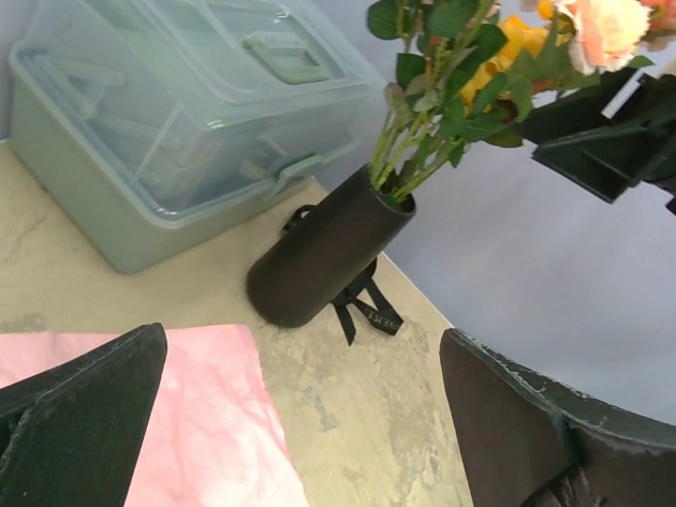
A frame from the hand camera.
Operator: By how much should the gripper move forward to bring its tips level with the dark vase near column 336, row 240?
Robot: 25.0 cm
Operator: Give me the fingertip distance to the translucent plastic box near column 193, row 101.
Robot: 27.3 cm
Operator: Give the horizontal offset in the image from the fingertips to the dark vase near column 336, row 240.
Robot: right: 1.9 cm
